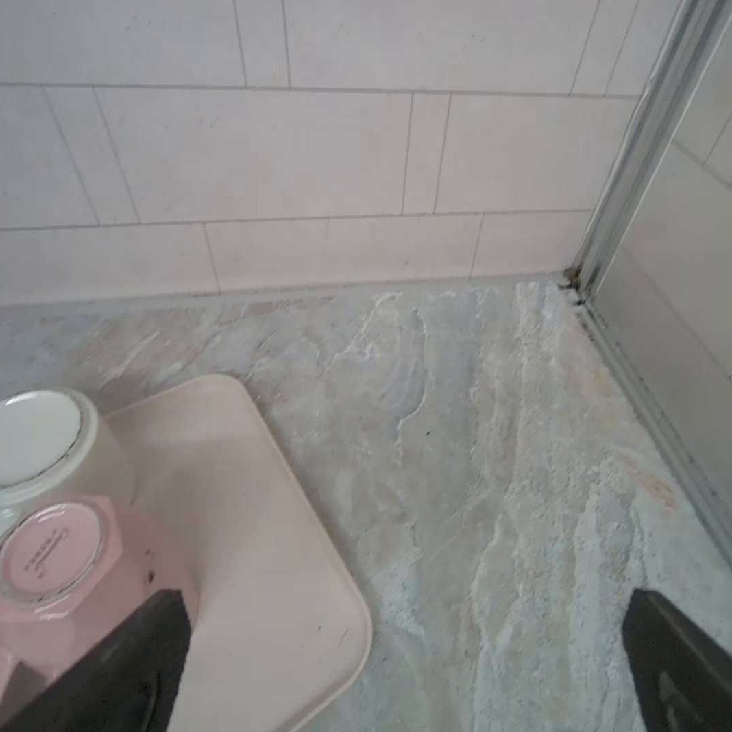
Q: Turn this picture through a half turn: is the white mug at x=39, y=449 then on the left or right of it?
A: right
Q: Which half of a non-mirrored copy of this photo contains the white mug at x=39, y=449, right or left?
A: left
